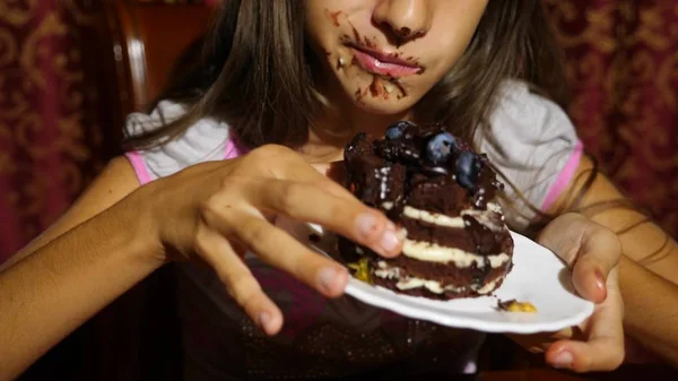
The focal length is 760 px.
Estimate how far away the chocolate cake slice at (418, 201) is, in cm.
35.8
